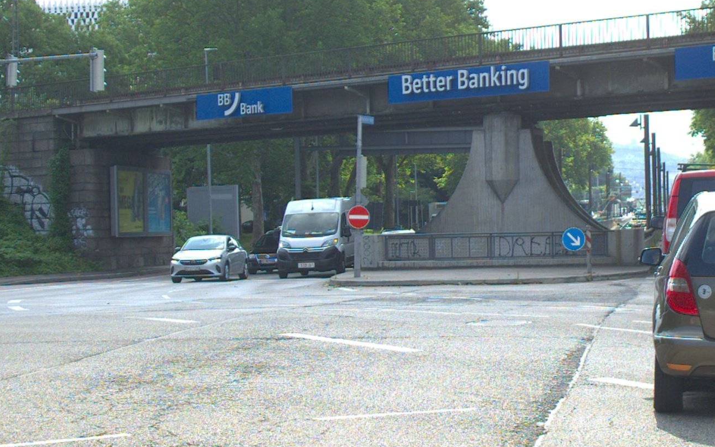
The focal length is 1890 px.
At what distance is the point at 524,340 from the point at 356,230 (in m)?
38.6

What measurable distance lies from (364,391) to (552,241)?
4026 cm

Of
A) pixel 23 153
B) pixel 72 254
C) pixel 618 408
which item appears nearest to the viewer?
pixel 618 408

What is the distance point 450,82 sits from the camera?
60.3 meters

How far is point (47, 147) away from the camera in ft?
251

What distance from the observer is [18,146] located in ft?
256

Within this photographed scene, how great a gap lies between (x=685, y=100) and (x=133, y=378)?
147 feet

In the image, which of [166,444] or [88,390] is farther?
[88,390]

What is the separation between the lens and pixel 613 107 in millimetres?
61856

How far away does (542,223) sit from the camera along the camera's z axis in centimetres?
5954

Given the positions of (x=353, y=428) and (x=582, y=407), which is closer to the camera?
(x=353, y=428)

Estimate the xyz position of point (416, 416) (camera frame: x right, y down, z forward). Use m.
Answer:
(0.45, 1.46, 14.30)

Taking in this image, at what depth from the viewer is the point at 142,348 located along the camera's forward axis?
20629 millimetres

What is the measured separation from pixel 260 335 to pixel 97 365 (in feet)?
11.5

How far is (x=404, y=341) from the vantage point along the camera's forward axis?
20824 mm

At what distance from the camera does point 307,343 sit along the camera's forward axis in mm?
20797

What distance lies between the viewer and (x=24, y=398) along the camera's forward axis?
15684mm

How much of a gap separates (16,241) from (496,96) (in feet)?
73.4

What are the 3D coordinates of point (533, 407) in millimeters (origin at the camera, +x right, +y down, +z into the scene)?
(1397, 1447, 14904)

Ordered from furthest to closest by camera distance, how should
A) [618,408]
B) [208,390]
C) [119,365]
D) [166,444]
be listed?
[119,365] > [208,390] > [618,408] > [166,444]

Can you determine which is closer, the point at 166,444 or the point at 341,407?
the point at 166,444

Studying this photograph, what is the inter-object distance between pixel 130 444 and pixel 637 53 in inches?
1782

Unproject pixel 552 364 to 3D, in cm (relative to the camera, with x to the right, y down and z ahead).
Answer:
(187, 134, 1803)
